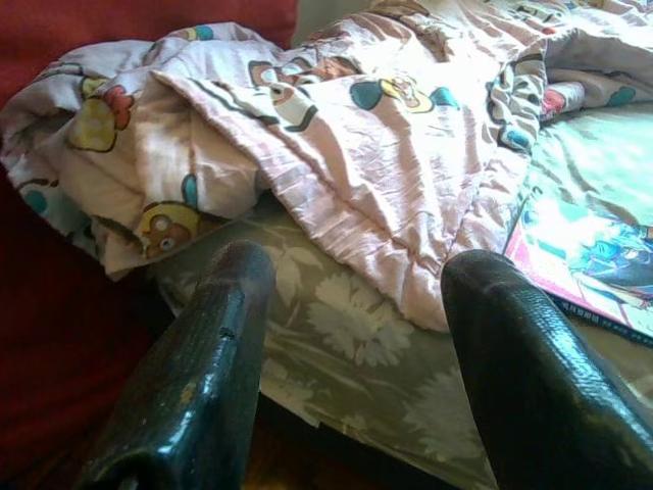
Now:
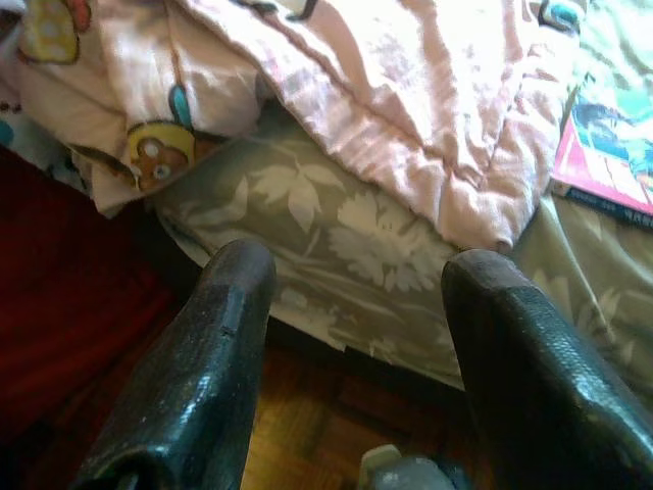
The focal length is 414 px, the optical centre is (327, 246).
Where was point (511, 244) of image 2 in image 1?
hidden
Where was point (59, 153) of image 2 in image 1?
[81, 223]
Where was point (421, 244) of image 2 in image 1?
[387, 321]
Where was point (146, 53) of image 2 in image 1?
[169, 149]
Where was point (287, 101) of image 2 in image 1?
[279, 193]
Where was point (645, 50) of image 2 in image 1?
[588, 171]
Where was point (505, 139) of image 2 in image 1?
[461, 236]
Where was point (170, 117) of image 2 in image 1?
[181, 200]
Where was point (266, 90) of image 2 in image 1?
[263, 183]
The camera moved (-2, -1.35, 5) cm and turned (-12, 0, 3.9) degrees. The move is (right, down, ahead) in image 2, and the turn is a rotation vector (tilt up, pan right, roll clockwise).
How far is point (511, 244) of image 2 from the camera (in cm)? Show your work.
Match in image 1: hidden, so can't triangulate
Estimated depth ~ 29.6 cm
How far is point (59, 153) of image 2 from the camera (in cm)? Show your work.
Match in image 1: (81, 223)
Lens distortion: small
With the camera's turn undone = (81, 223) rotated by (12, 0, -3.9) degrees = (70, 151)
Shift in x = 70 - 59 = 11 px
Pixels from centre = 70 - 327 = -257 px
Depth = (focal length * move right - pixels from centre * move ahead) / shift = (414 * (-2) - (-257) * 5) / 11 = (-828 - (-1285)) / 11 = 457 / 11 = 41.5 cm
